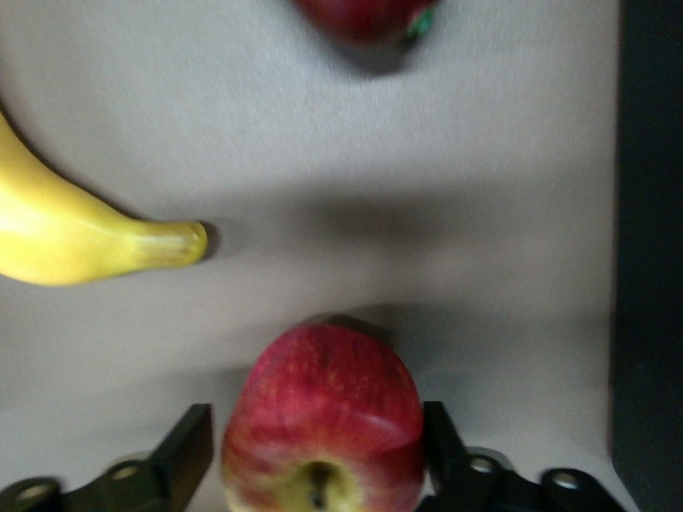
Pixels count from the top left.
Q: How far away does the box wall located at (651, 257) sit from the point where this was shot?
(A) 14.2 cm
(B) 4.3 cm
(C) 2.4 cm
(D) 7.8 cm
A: (A) 14.2 cm
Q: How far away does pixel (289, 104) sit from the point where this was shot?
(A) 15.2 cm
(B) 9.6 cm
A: (A) 15.2 cm
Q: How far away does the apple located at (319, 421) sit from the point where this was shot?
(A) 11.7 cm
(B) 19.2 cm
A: (A) 11.7 cm
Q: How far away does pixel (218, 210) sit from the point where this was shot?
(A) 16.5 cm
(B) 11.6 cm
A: (A) 16.5 cm
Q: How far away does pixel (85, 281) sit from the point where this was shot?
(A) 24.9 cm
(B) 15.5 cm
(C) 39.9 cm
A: (B) 15.5 cm
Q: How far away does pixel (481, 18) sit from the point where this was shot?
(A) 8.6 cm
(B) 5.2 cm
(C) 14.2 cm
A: (C) 14.2 cm
